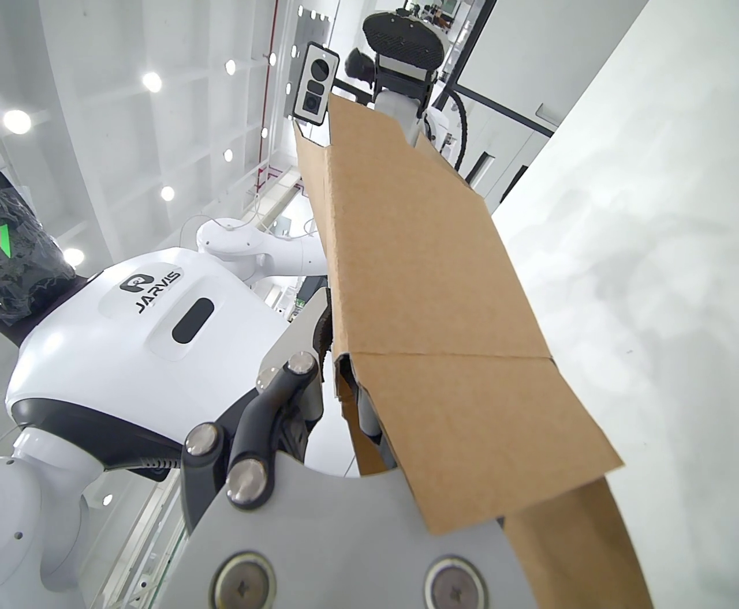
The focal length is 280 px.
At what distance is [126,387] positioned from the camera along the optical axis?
0.901 feet

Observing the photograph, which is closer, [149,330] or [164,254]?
[149,330]

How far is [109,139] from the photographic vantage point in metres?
3.130

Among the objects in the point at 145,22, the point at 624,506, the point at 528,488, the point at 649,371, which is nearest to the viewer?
the point at 528,488

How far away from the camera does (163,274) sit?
338 millimetres

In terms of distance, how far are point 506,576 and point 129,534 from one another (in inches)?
252.88

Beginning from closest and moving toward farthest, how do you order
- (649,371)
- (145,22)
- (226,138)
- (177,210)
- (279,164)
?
(649,371), (145,22), (177,210), (226,138), (279,164)

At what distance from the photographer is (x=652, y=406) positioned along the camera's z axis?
0.755 feet

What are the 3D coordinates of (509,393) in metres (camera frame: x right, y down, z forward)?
(0.045, 0.028, 0.080)

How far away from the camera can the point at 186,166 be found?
4.247m

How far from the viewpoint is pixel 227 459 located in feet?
0.237

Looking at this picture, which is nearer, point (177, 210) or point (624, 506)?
point (624, 506)

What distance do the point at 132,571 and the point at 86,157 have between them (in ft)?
19.585

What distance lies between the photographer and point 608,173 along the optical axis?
0.372 metres

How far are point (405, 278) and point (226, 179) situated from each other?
6268mm

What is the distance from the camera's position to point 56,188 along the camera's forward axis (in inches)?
114.39

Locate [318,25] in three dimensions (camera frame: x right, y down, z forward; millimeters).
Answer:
(-670, -5138, 4900)

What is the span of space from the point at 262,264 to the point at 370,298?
0.519m

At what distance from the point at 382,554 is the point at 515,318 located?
81 millimetres

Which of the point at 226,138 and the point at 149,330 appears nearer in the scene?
the point at 149,330

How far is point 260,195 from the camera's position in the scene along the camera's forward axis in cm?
629.3

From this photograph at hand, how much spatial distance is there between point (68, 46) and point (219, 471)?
437.4 centimetres

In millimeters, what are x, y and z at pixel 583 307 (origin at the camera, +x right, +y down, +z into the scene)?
(297, 12, 343)
